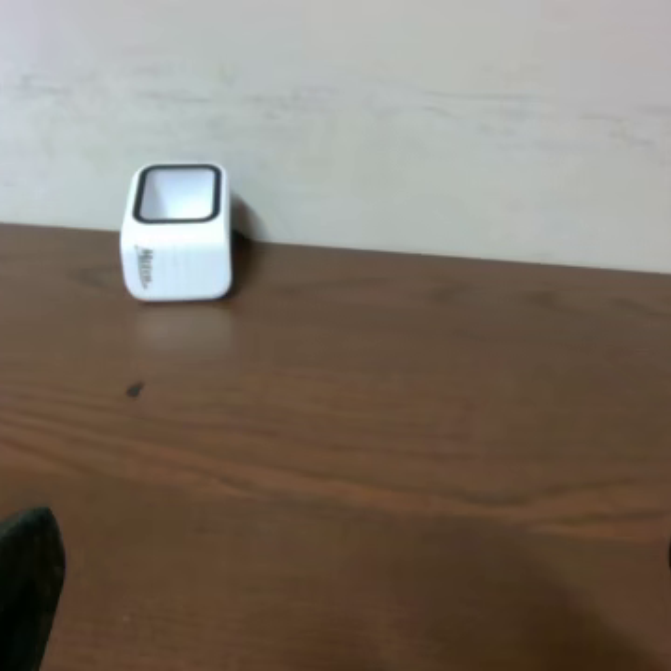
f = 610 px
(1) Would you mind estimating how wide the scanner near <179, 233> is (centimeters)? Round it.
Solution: 9 centimetres
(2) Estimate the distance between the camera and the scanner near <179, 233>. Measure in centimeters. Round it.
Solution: 48 centimetres
